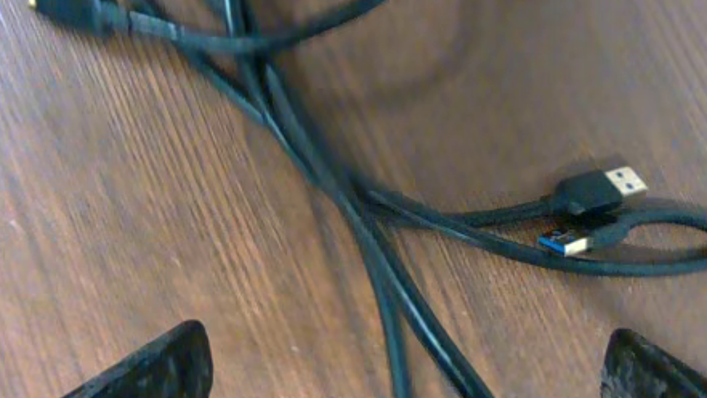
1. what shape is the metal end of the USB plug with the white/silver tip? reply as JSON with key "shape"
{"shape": "rectangular"}
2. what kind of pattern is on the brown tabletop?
streaky lines of grain
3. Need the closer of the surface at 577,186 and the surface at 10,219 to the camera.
the surface at 10,219
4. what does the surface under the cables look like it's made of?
wood or wood-look laminate
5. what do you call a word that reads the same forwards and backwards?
It's called a palindrome.
